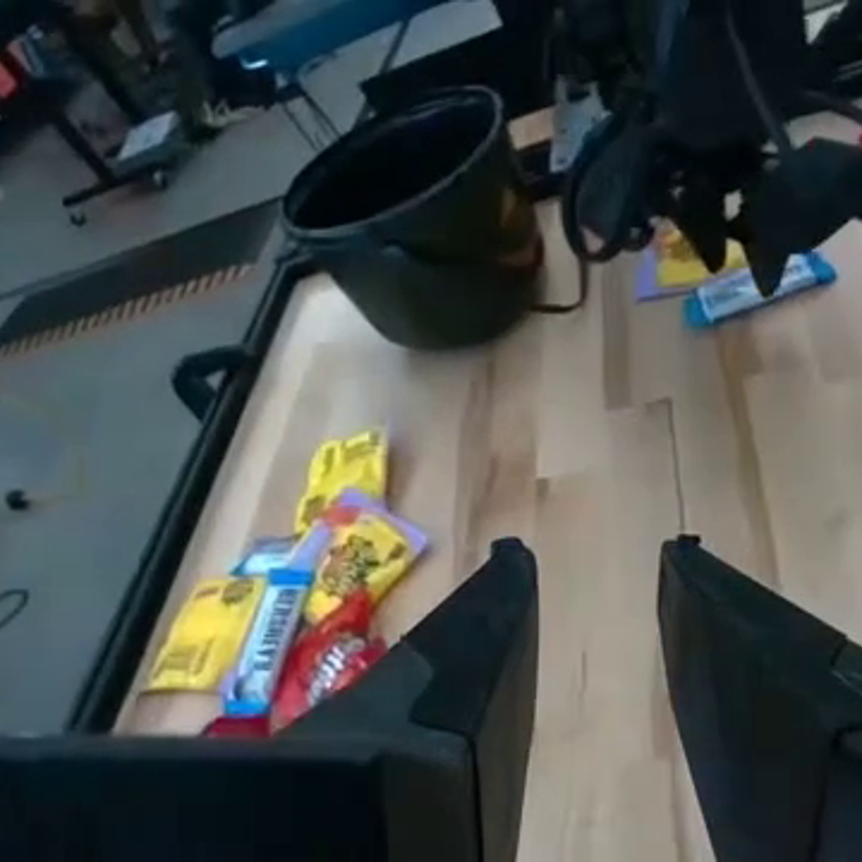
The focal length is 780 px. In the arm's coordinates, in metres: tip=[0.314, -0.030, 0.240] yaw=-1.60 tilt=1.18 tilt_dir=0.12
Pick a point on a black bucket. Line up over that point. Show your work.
Black bucket: pixel (417, 216)
Going straight down, the gripper lands: below the picture
Offset right in the picture ~ -0.126 m
Offset up in the picture ~ 0.378 m
Picture right, in the arm's axes = (cos(yaw), sin(yaw)) = (cos(-1.60), sin(-1.60)) = (-0.029, -1.000)
Picture up, in the arm's axes = (-sin(yaw), cos(yaw)) = (1.000, -0.029)
Move = offset right * picture right + offset up * picture up = -0.126 * (-0.029, -1.000) + 0.378 * (1.000, -0.029) = (0.382, 0.115) m
New position = tip + move = (0.314, -0.030) + (0.382, 0.115) = (0.696, 0.085) m
Length of the move = sqrt(0.382**2 + 0.115**2) = 0.399 m
Lined up before moving (within 0.02 m)? 0.399 >= 0.02, so no
